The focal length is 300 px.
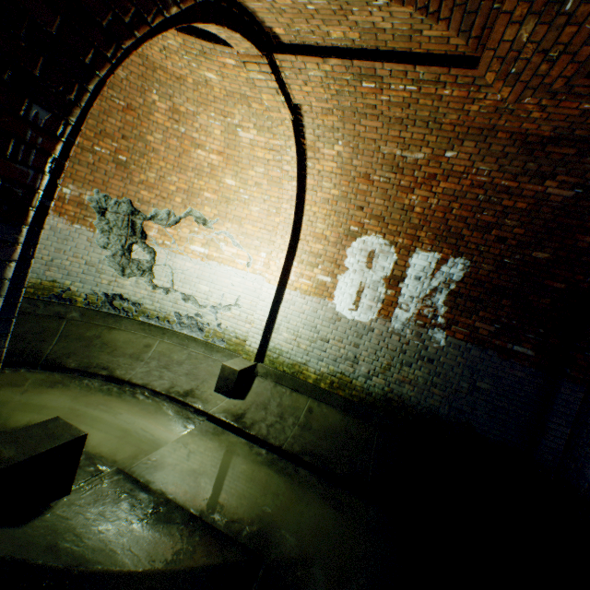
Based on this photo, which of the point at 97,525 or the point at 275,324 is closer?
the point at 97,525

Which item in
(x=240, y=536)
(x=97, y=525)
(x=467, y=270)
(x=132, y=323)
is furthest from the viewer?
(x=132, y=323)

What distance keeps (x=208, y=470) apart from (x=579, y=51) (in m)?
5.20

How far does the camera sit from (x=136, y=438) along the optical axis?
3658 millimetres

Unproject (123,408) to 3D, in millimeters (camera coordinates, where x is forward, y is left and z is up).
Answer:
(4172, 2431, -1610)

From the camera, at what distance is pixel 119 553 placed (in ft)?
6.90

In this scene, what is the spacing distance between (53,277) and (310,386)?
5.26 meters

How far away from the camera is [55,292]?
5.62m

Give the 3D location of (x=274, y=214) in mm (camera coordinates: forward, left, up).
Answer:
(5727, 403, 1566)

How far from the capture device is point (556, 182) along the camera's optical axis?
3.70m

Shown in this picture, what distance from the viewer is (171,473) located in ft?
10.7

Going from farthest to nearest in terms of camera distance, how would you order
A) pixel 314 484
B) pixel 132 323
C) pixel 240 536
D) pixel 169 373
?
pixel 132 323 → pixel 169 373 → pixel 314 484 → pixel 240 536

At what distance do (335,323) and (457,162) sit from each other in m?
3.15

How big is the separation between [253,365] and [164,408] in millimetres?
1738

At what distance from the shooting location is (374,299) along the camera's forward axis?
17.6ft

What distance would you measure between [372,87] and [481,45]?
1044 millimetres

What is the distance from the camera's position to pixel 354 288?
5.46 m

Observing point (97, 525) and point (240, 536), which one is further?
point (240, 536)

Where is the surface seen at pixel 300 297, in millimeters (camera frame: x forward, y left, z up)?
(5758, -117, -45)

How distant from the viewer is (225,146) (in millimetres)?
5246

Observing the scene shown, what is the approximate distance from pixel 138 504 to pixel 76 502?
0.47 metres

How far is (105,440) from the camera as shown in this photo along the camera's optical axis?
3.46 metres

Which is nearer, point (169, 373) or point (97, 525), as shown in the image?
point (97, 525)
